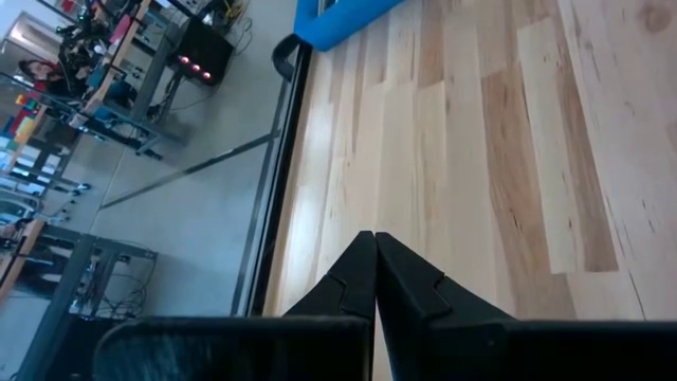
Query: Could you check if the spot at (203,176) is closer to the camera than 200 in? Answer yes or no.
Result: yes
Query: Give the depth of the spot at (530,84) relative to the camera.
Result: 14.1 in or so.
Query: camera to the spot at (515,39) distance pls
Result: About 15.4 in.
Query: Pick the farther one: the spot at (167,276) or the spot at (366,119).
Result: Probably the spot at (167,276).
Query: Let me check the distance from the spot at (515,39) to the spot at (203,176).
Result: ~112.1 in
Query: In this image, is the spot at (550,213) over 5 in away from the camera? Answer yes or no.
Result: yes
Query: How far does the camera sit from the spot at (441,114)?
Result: It's 16.6 in away.
